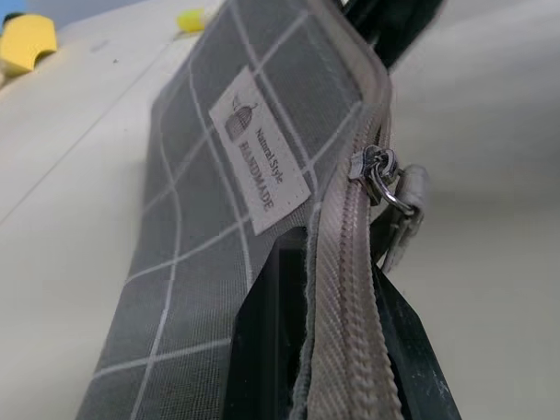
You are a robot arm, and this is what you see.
<question>Please give distance of the white sewn label seen at (x=261, y=152) from pixel (x=345, y=260). Tell me briefly.</question>
<answer>Just about 2.9 inches.</answer>
<question>Guess how far the white sewn label seen at (x=261, y=152) is from the lens. Answer in a sentence.</question>
<answer>The white sewn label seen at (x=261, y=152) sits about 5.2 inches away.</answer>
<question>Of the two, pixel (x=234, y=206) and pixel (x=192, y=345), which is closest to the camera? Tell me briefly.</question>
<answer>Looks like pixel (x=192, y=345).</answer>
<question>Tell me if pixel (x=239, y=226) is beyond 3 inches from the camera.</question>
<answer>Yes</answer>
<question>As seen in the photo, which lies farther from the camera: pixel (x=165, y=233) or pixel (x=94, y=42)? Answer in a sentence.</question>
<answer>The more distant is pixel (x=94, y=42).</answer>
